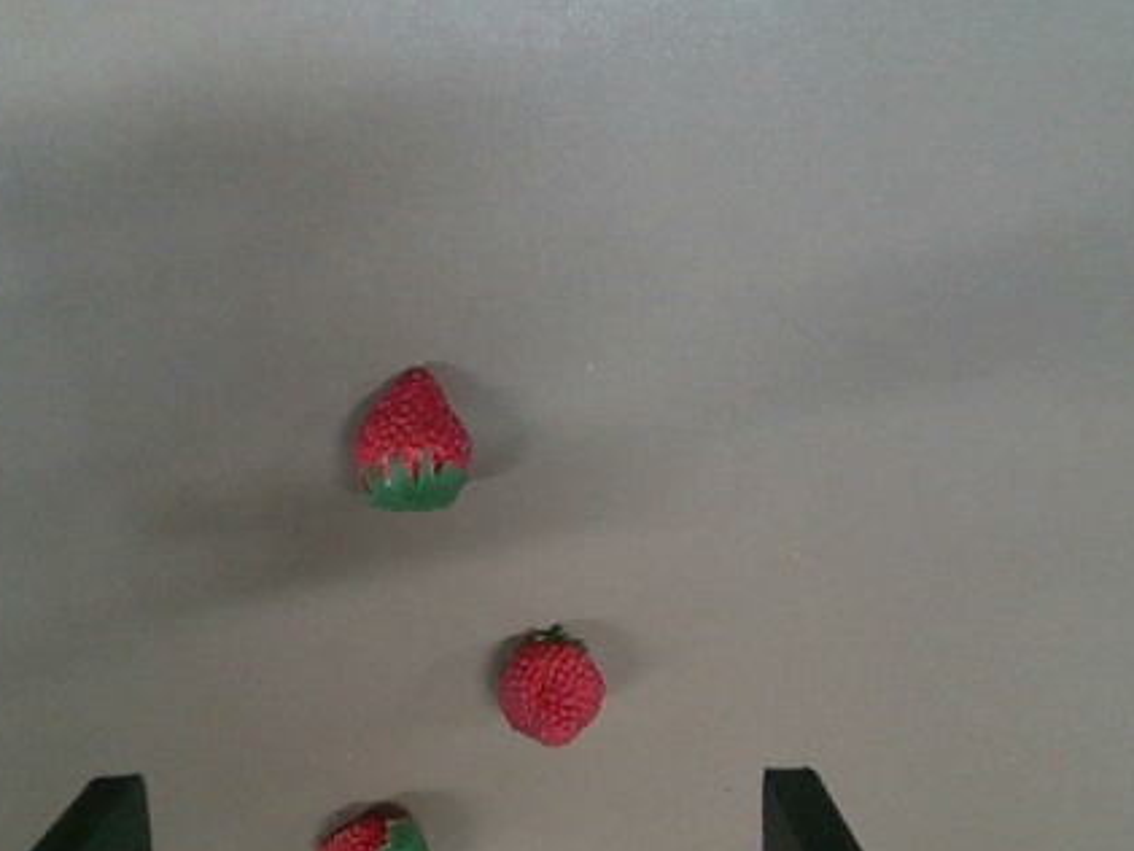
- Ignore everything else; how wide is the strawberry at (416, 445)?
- 0.031 metres
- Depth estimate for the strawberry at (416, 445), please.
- 0.293 metres
